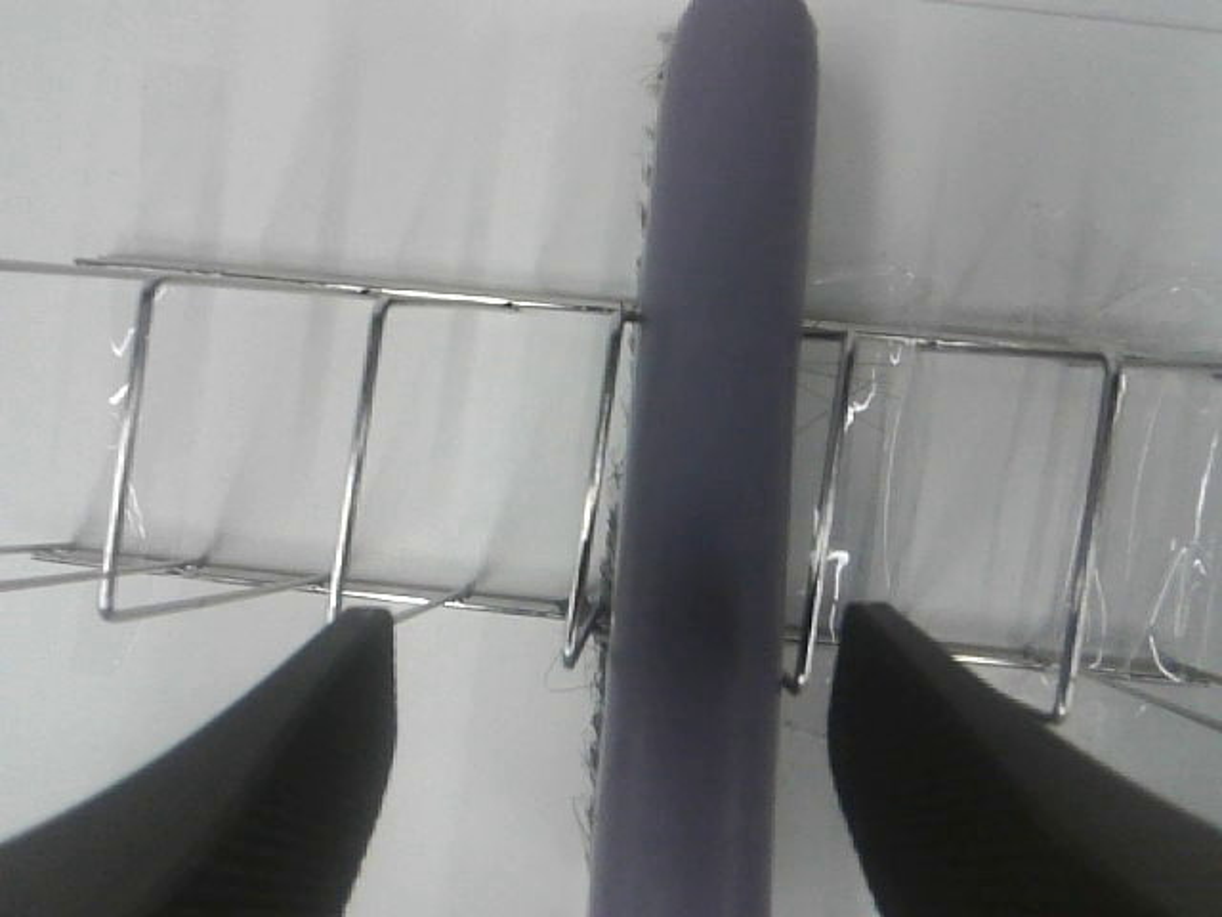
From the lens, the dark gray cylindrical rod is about 147 millimeters away.
